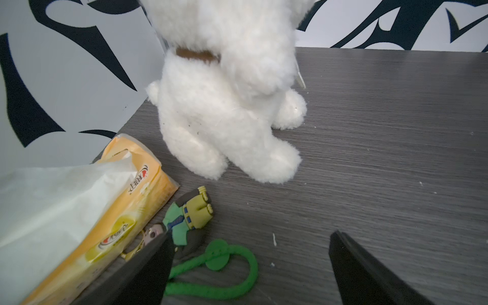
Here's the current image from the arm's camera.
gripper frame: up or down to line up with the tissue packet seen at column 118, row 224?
down
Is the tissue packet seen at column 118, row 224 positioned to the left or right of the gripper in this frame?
left
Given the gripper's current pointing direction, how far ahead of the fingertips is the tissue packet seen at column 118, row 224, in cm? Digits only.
3.9
